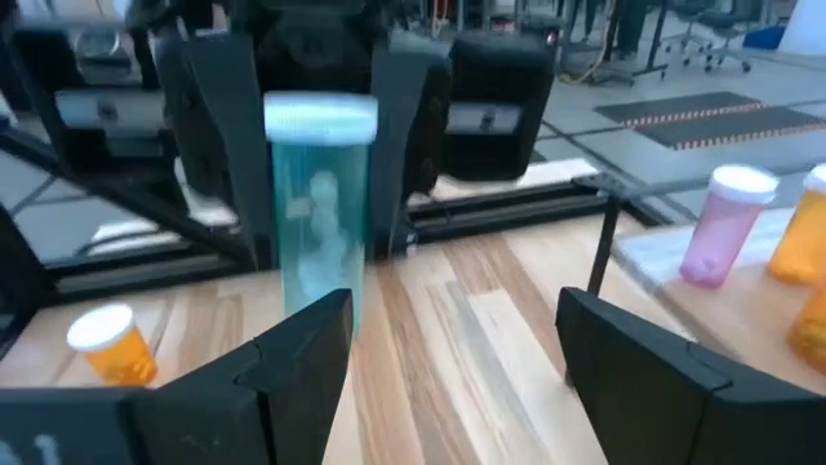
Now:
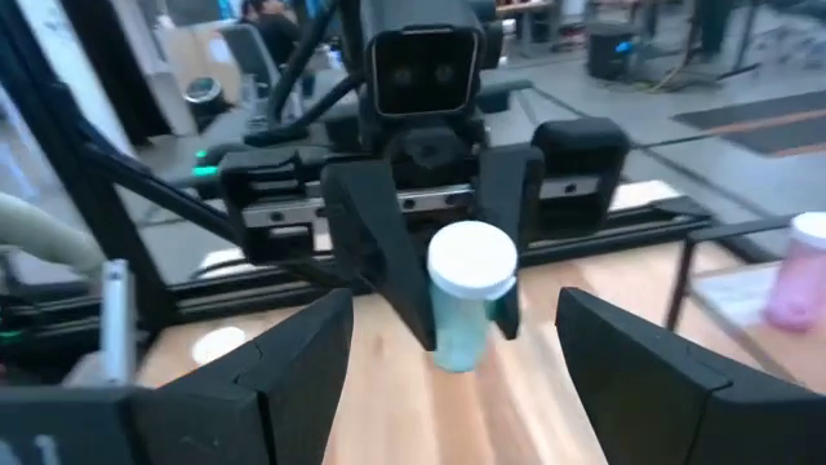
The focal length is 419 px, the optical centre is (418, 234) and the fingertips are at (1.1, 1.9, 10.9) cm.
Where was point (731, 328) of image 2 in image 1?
[651, 286]
